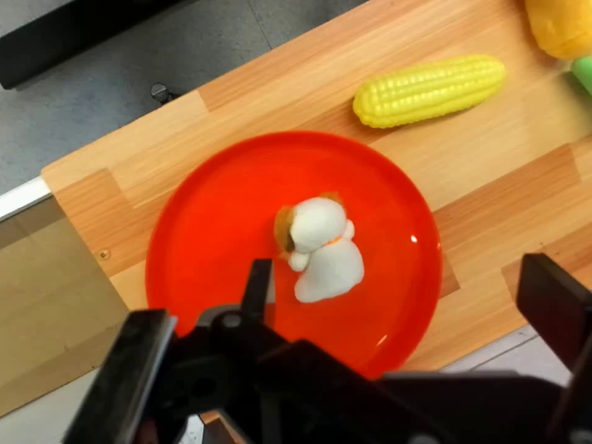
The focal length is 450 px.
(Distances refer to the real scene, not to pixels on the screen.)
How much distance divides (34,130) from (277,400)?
0.876m

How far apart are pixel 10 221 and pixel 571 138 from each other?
41.8 centimetres

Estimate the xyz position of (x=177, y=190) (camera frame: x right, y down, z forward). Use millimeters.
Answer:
(-70, -19, 273)

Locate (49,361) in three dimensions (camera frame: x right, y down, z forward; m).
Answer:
(-0.220, 0.125, 0.419)

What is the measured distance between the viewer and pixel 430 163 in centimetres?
29.1

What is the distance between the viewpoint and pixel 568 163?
11.45 inches

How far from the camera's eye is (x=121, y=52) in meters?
0.796

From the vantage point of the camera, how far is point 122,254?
0.982 feet

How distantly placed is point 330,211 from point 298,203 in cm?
3.8

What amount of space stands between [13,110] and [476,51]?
2.630 feet

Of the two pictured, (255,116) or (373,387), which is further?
(255,116)

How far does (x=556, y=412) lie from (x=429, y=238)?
8.46 inches

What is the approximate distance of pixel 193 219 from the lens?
0.289 m

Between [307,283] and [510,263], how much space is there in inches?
5.68

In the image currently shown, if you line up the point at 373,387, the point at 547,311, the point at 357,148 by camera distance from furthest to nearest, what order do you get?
the point at 357,148 → the point at 547,311 → the point at 373,387

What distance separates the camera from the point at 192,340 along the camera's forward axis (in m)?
0.115

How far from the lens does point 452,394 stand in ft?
0.290

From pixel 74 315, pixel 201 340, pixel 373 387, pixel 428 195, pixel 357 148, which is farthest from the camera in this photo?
pixel 74 315

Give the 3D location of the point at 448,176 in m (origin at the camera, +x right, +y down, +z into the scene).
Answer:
(0.100, -0.030, 0.292)

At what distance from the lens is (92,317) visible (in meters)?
0.409

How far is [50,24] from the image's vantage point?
0.760 m

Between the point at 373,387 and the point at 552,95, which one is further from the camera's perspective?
the point at 552,95

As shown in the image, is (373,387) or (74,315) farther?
(74,315)
